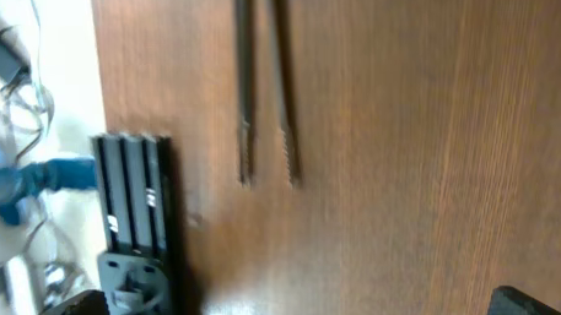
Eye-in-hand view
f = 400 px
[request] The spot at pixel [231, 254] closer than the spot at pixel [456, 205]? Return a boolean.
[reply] false
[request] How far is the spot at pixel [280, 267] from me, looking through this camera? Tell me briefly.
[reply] Depth: 34.3 centimetres.
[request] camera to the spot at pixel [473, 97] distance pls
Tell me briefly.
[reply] About 27.0 centimetres.
